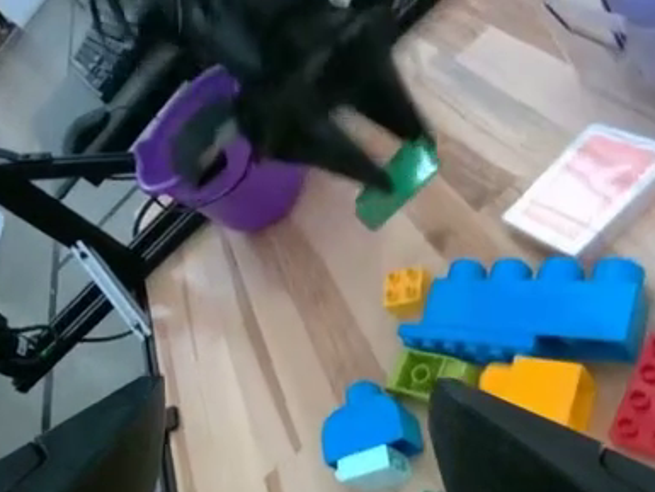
When the gripper slides sideways to push the green block at pixel [410, 167], which side of the gripper leads, right or left, from the camera's view?

Right.

Seen from the camera, to align the gripper with the green block at pixel [410, 167], should I move the green block at pixel [410, 167] right or left?

Left.

Would the small yellow block at pixel [407, 281] need a longer hook than the green block at pixel [410, 167] to pull it in to the camera?

Yes.

Which is safer from a crop that removes the top part of the photo, the small yellow block at pixel [407, 281] or the green block at pixel [410, 167]?

The small yellow block.

